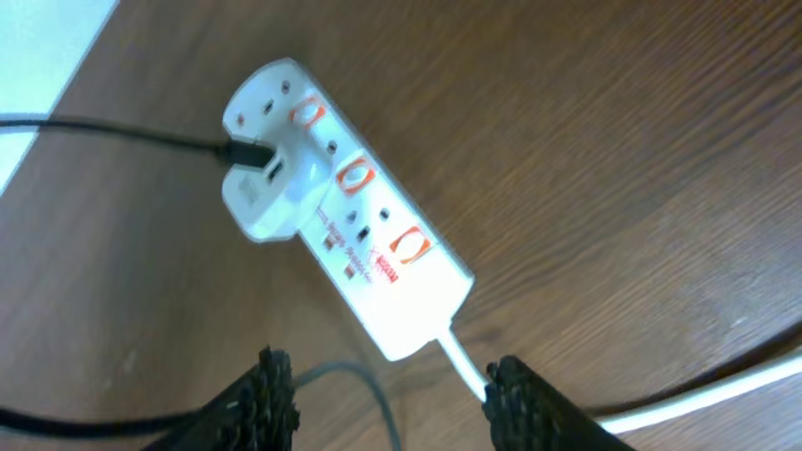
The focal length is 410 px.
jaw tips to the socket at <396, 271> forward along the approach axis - 5.2 inches
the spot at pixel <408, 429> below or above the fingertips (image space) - below
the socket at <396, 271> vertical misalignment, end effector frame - down by 2.0 inches
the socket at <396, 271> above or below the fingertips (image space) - above
